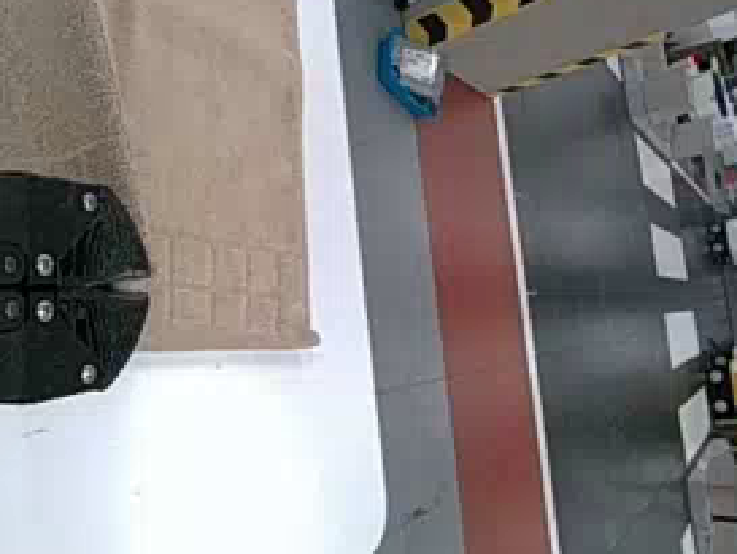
Of the point at (379, 474) and the towel at (209, 136), which is a longer way from the camera? -> point at (379, 474)
Need the closer of the point at (525, 325) and the point at (630, 247) to the camera. -> point at (525, 325)
Can you see whether the point at (255, 336) or the point at (651, 544) is farther from the camera? -> point at (651, 544)
Determine whether the point at (557, 90) or the point at (684, 14) is closer to the camera. -> point at (684, 14)
